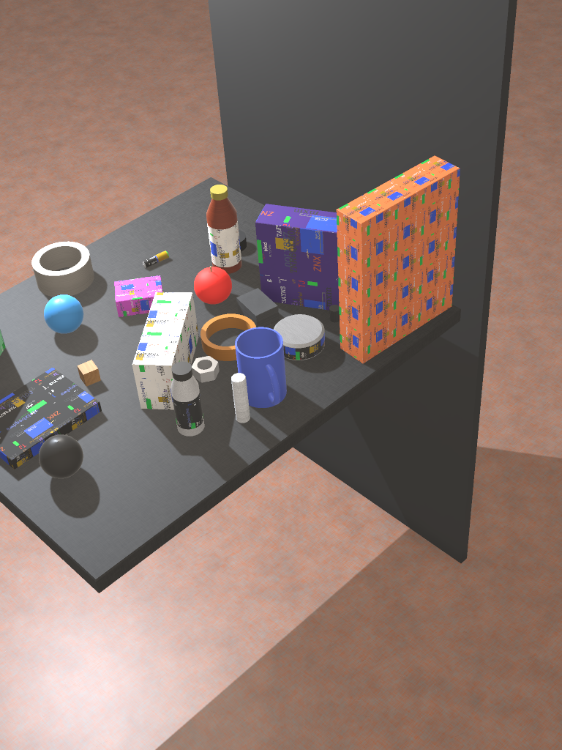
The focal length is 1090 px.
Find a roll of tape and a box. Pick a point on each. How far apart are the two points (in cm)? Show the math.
Roll of tape: at (59, 260), depth ≈ 200.4 cm
Box: at (136, 295), depth ≈ 188.5 cm
Difference across the image ≈ 17.4 cm
Depth difference = 200.4 − 188.5 = 11.9 cm
Total distance = √(difference across the image² + depth difference²) = √(17.4² + 11.9²) = 21.1 cm
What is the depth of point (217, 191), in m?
1.879
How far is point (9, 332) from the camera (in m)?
1.886
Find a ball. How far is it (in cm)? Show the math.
Pixel: (64, 313)
Edge pixels: (44, 314), (83, 314)
Size in the image = 83 − 44 = 39 px
Real size ≈ 6.4 cm
Depth = focal length × real size / size in the image = 1090 × 6.4 / 39 = 178.9 cm
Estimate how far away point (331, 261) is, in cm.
180.6
